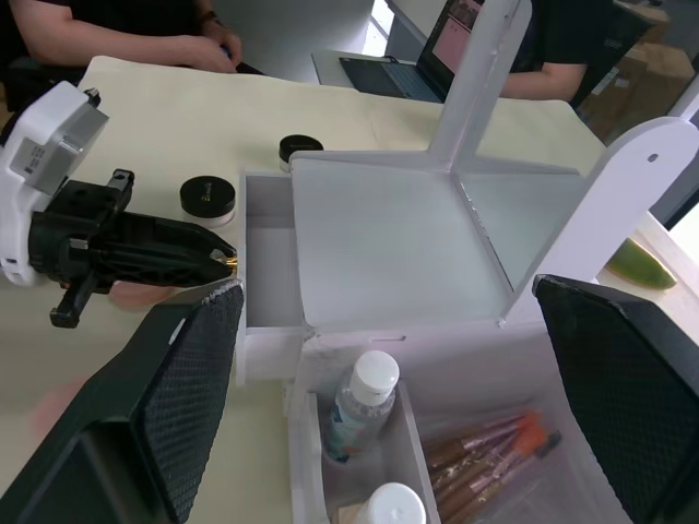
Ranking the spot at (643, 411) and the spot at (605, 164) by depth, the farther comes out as the spot at (605, 164).
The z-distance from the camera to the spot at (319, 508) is 216 millimeters.
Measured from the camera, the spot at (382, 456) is 276 millimeters away.
